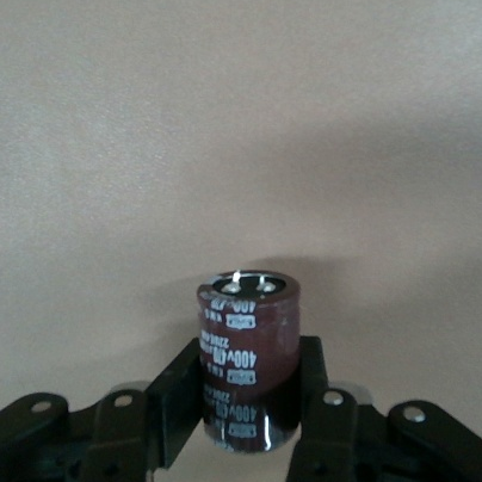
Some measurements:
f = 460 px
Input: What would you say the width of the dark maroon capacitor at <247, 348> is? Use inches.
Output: 1.1 in
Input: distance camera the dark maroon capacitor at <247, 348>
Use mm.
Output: 121 mm
